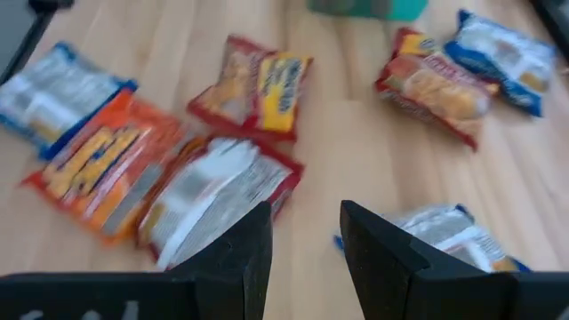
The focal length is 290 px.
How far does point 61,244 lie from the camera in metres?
0.259

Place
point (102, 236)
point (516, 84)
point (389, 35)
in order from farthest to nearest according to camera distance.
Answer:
point (389, 35), point (516, 84), point (102, 236)

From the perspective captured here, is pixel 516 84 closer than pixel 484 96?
No

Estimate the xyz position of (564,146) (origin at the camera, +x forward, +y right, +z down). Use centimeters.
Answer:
(33.6, 33.2, -1.8)

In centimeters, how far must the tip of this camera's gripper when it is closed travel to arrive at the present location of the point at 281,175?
15.4

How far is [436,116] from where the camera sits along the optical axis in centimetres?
31.2

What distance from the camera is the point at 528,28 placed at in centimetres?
43.3

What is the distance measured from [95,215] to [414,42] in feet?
1.287

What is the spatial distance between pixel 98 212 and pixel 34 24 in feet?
1.059

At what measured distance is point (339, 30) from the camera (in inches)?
16.23

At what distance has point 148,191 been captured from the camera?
25.5 centimetres

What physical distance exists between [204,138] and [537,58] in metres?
0.408

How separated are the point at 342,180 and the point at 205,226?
5.81 inches

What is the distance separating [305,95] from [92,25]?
1.024ft

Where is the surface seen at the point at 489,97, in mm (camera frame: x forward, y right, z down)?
(316, 230, -71)

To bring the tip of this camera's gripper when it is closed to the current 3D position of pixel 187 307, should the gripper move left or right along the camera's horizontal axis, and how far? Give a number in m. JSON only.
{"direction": "left", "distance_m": 0.022}

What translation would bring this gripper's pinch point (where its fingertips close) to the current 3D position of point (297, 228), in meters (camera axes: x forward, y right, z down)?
(0.168, 0.004, 0.045)

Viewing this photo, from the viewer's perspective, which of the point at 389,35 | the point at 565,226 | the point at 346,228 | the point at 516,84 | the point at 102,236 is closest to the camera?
the point at 346,228

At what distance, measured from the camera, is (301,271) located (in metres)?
0.259

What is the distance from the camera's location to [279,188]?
0.258 meters

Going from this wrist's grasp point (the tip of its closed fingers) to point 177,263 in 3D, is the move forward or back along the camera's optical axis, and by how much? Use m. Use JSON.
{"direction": "forward", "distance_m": 0.117}

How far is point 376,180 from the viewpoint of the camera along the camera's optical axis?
0.305m

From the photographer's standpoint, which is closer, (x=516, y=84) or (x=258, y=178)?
(x=258, y=178)

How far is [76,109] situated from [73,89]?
2.5 centimetres

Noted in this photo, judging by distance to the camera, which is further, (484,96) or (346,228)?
(484,96)

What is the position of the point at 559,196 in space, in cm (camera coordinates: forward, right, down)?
(30.5, 29.6, 3.7)

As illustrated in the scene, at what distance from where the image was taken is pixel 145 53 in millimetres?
373
